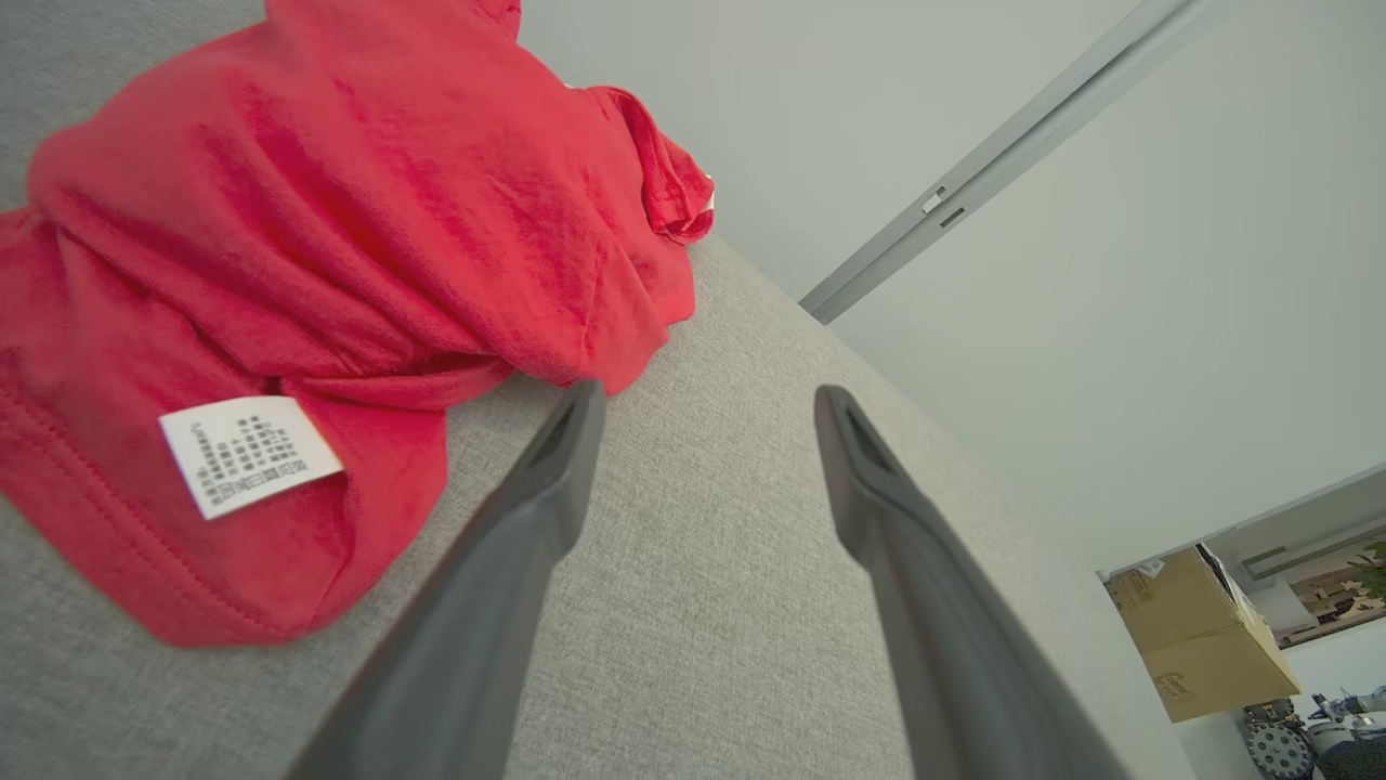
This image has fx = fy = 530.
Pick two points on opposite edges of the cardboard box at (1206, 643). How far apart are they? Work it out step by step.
Physical span ≈ 34.8 cm
Edge pixels: (1164, 558), (1238, 709)
Span in the image = √((1238 − 1164)² + (709 − 558)²) = 168 px
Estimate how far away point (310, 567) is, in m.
0.122
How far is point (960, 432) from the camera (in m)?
0.925
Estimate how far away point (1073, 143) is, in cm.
62.8
